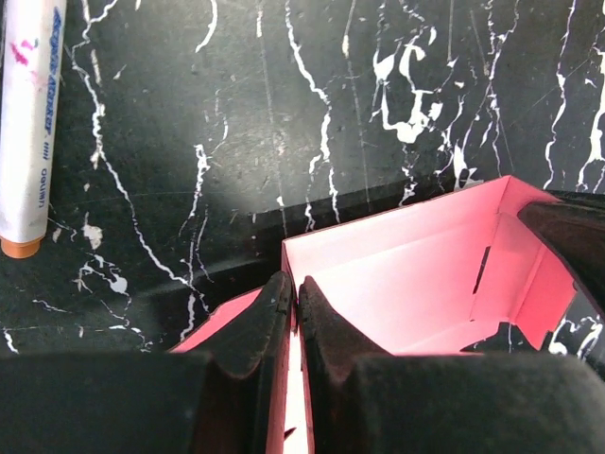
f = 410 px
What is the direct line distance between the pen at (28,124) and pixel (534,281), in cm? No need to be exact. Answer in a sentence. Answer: A straight line from the pen at (28,124) to pixel (534,281) would be 24 centimetres long.
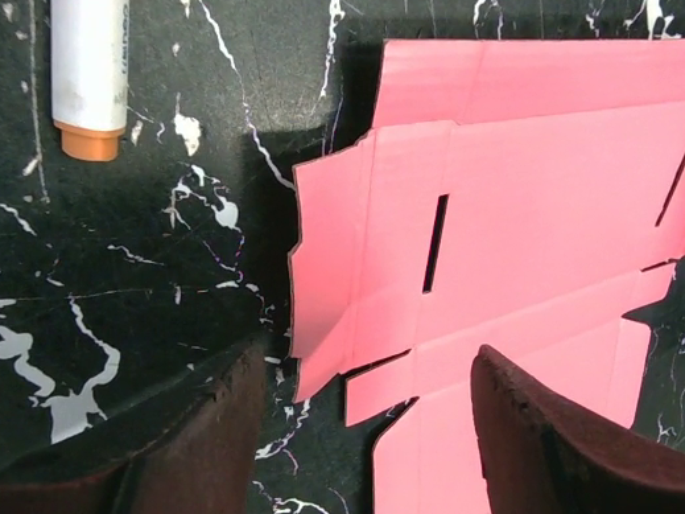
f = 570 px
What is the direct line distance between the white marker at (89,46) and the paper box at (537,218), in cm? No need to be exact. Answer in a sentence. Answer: A straight line from the white marker at (89,46) to the paper box at (537,218) would be 14 centimetres long.
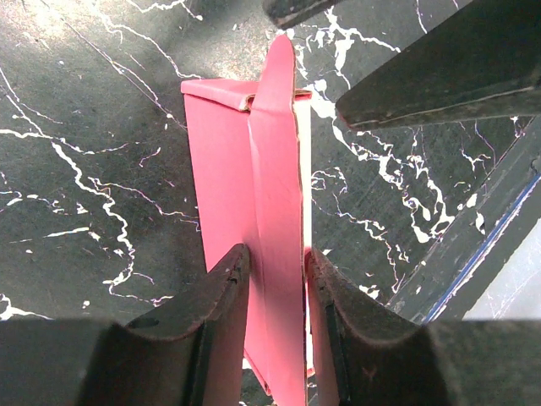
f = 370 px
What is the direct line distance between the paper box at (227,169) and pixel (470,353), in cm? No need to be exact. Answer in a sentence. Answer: A straight line from the paper box at (227,169) to pixel (470,353) would be 12 centimetres long.
